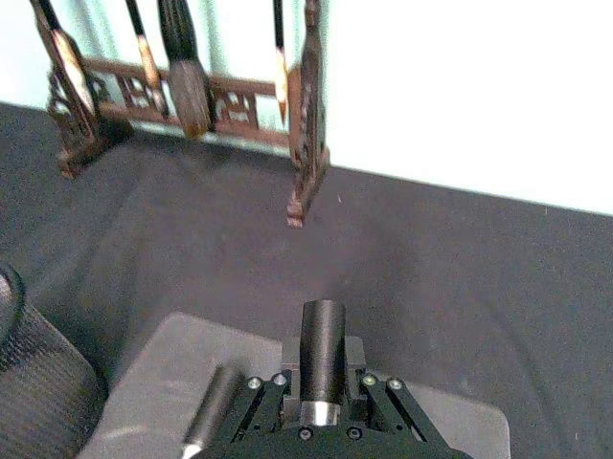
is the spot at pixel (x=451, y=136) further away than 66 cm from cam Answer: no
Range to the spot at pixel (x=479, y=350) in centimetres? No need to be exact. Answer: about 25 cm
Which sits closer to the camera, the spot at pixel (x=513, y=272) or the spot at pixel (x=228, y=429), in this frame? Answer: the spot at pixel (x=228, y=429)
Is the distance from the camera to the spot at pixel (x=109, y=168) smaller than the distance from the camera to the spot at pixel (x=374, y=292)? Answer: no
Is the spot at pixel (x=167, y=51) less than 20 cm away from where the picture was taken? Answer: no
